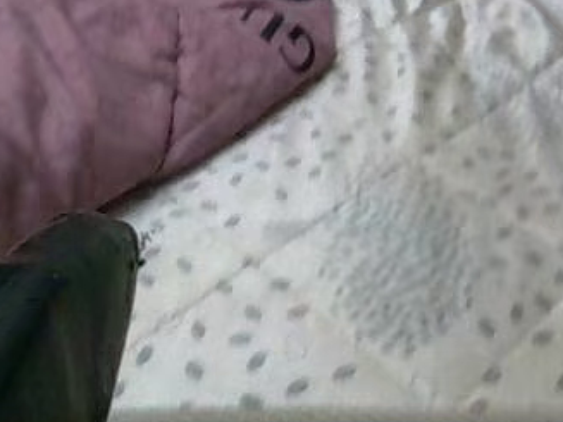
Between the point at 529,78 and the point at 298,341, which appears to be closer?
the point at 298,341

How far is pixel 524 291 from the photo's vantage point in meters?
0.279

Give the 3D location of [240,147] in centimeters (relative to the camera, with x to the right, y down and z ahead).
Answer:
(-2.0, -3.1, 34.6)

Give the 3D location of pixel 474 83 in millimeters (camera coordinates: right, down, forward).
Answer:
(109, -72, 389)

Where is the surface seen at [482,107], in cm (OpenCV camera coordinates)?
(10.9, -5.6, 37.3)

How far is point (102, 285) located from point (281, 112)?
0.286 metres

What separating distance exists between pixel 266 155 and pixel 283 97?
41 millimetres

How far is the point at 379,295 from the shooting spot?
27.6cm

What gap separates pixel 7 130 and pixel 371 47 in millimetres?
227

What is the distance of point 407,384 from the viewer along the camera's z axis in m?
0.249

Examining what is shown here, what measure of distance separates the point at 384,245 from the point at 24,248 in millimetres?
227

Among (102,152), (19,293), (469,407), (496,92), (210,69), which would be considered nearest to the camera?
(19,293)

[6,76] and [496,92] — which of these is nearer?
[6,76]

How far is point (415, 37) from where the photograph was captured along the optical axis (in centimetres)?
42.5

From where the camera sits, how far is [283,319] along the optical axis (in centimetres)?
26.8

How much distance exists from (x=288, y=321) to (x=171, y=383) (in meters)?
0.049

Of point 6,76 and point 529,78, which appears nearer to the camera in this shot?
point 6,76

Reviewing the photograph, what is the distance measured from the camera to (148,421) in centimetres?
24.0

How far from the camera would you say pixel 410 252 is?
293mm

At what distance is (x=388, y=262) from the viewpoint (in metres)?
0.289

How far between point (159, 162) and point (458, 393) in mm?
160

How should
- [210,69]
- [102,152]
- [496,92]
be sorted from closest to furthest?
[102,152], [210,69], [496,92]

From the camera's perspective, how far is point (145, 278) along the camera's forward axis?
0.931ft
